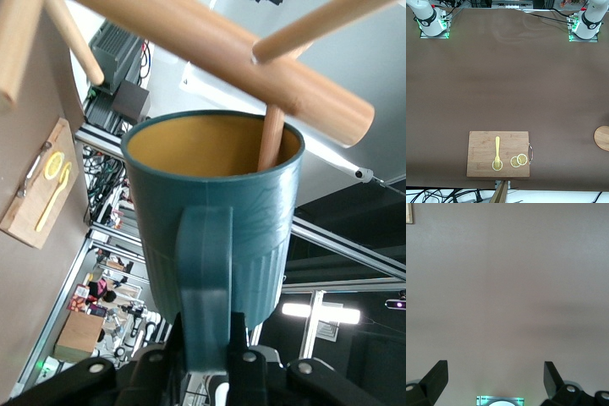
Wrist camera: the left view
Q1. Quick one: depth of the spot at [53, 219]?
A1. 35.5 in

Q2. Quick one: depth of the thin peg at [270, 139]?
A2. 6.3 in

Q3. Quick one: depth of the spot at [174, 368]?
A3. 4.9 in

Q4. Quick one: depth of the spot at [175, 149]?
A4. 6.7 in

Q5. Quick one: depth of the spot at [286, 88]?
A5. 5.7 in

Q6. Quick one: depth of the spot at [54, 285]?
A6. 61.5 in

